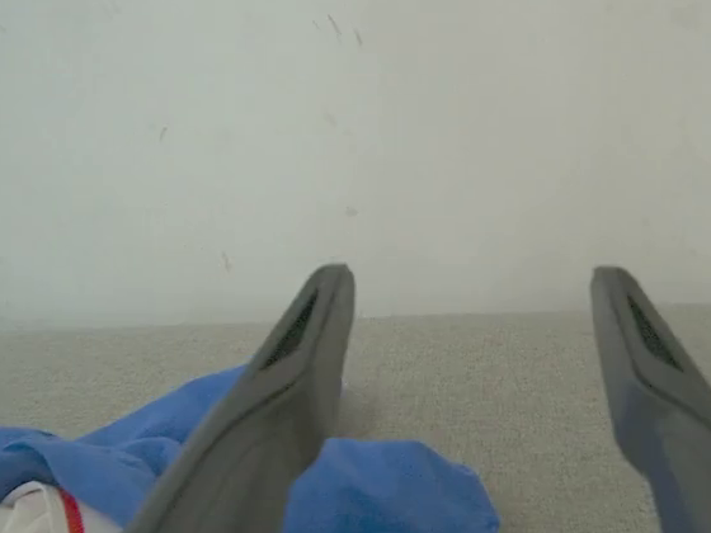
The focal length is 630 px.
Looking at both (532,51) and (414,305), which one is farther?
(414,305)

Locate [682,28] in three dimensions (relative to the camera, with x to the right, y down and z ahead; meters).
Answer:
(0.249, -0.183, 0.432)

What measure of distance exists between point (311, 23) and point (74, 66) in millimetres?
204

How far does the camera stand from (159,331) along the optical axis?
51.7cm

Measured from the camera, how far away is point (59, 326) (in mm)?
693

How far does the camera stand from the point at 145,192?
0.599 m

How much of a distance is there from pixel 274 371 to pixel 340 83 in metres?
0.451

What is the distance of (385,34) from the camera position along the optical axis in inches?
19.06

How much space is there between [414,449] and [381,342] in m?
0.186

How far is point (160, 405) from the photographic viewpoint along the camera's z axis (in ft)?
1.034

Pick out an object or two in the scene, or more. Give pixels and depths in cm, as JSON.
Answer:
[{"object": "garment", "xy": [390, 510], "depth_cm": 25.3}]

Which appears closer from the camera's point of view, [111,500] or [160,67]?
[111,500]

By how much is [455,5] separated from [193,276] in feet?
1.159

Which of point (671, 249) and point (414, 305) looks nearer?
point (671, 249)

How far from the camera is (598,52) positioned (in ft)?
1.494

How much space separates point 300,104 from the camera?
0.529 metres

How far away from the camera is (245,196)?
0.583m

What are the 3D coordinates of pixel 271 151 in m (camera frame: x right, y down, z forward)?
(-0.072, -0.100, 0.556)
